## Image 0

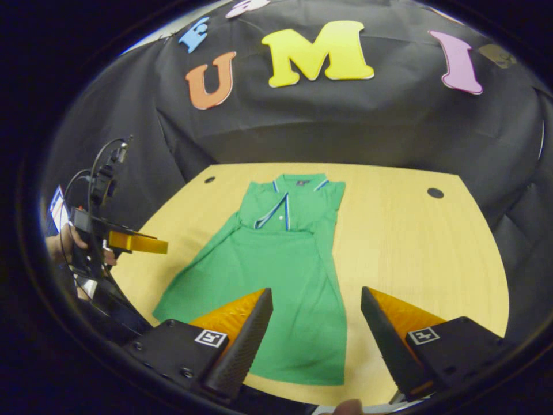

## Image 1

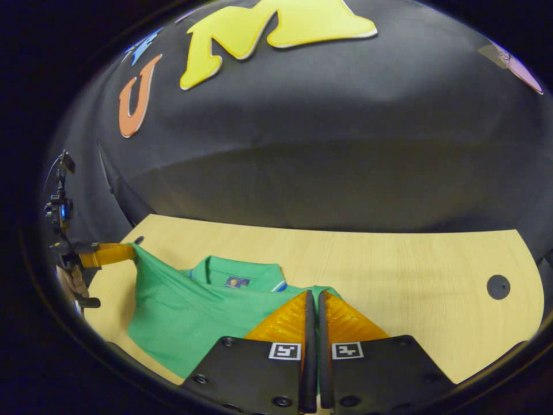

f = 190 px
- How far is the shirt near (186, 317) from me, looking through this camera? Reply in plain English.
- Estimated at 20.3 centimeters.
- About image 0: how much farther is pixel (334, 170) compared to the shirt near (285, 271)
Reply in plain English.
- Roughly 28.5 centimeters.
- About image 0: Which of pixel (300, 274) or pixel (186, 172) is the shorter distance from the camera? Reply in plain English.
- Pixel (300, 274), by the look of it.
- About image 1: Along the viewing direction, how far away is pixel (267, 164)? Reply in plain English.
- Around 28.5 centimeters.
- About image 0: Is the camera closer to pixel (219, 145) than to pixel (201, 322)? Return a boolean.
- false
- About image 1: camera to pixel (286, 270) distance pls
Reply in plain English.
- Around 26.9 centimeters.
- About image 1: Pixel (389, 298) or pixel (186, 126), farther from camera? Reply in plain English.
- That would be pixel (186, 126).
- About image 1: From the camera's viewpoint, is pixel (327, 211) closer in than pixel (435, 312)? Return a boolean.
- false
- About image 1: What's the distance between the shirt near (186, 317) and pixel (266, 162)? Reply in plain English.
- Roughly 29.7 centimeters.
